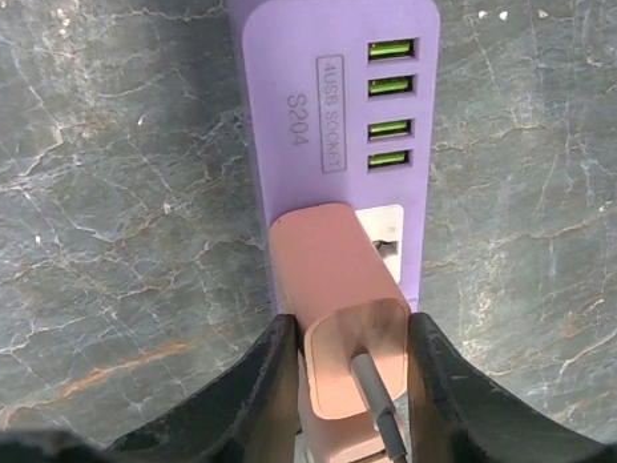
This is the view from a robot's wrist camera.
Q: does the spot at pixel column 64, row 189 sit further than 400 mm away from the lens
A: No.
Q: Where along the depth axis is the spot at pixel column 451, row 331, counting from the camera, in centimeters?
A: About 26.0 cm.
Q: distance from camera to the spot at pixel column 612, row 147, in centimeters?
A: About 21.3 cm.
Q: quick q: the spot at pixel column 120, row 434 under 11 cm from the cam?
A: No.
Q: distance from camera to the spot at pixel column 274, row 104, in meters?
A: About 0.143 m from the camera.
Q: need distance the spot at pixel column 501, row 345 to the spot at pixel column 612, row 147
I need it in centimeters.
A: Straight line: 11.0 cm.
